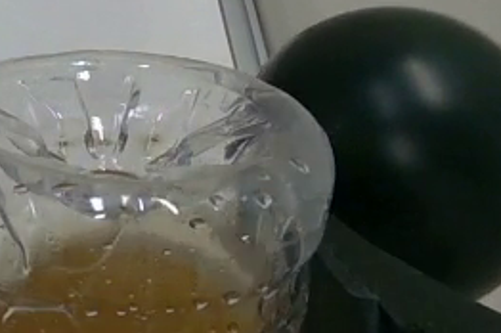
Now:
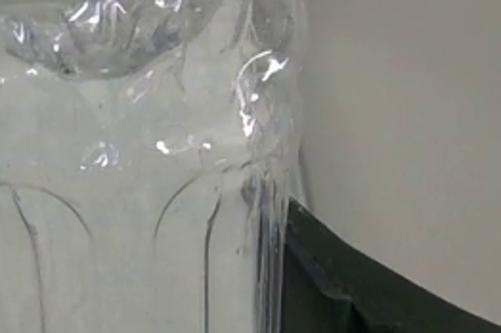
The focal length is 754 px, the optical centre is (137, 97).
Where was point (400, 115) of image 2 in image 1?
out of view
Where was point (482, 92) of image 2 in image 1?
out of view
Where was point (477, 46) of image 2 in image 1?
out of view
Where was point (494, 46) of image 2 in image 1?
out of view
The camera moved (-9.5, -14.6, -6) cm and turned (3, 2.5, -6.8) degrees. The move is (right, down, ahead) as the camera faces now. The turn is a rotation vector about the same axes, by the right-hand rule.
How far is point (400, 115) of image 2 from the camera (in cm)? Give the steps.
Match in image 1: out of view, so can't triangulate
Depth by eye ≈ 74.3 cm
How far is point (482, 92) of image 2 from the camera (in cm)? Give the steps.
Match in image 1: out of view, so can't triangulate
Depth by eye ≈ 66.7 cm
